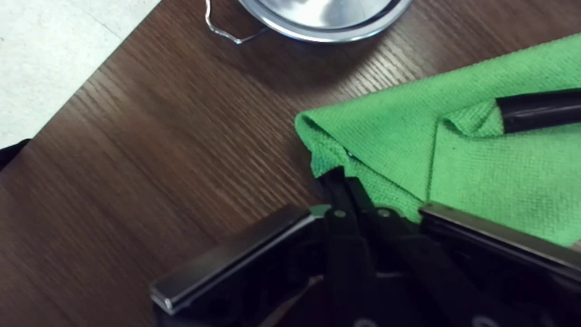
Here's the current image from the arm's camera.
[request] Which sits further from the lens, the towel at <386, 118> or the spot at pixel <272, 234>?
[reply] the towel at <386, 118>
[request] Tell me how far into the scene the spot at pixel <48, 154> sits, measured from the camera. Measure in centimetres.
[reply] 20.6 centimetres
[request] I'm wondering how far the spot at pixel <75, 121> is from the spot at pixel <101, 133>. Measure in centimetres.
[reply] 1.9 centimetres
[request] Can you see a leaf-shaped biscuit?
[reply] no
